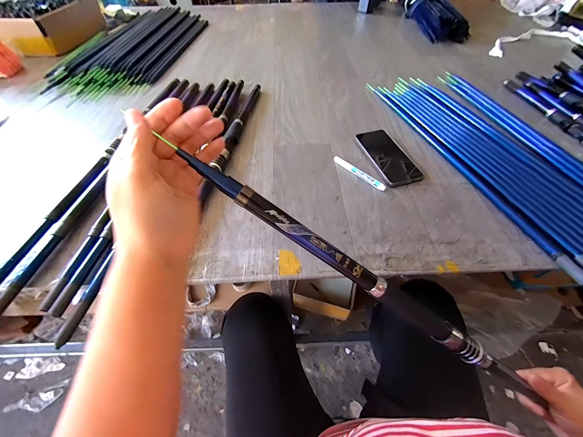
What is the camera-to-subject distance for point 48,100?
2.269 ft

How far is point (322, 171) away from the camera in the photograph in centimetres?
49.9

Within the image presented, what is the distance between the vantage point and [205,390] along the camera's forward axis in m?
0.930

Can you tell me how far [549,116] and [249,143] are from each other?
738 millimetres

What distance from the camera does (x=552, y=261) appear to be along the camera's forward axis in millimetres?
369

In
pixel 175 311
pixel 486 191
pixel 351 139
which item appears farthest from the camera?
pixel 351 139

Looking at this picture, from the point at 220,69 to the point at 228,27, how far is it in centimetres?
41.3

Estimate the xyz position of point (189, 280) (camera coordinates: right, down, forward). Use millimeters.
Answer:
(-147, 90, 361)

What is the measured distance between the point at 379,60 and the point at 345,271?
83.5cm

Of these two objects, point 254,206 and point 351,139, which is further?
point 351,139

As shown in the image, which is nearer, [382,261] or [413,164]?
[382,261]

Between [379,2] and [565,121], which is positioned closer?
[565,121]

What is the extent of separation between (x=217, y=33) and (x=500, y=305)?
146.3 centimetres

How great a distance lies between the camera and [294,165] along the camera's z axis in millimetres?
507

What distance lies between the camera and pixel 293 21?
3.644ft

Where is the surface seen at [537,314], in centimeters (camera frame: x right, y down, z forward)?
(81.3, 31.7, 83.0)

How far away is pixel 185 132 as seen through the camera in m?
0.228

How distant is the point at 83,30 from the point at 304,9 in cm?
94.5

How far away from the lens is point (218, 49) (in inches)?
35.19

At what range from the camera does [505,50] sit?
2.914 ft

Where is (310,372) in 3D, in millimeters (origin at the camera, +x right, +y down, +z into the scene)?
(71, 590, 958)

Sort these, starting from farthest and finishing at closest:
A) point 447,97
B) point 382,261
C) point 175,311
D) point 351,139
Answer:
point 447,97, point 351,139, point 382,261, point 175,311

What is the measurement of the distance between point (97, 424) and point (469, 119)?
2.604 feet
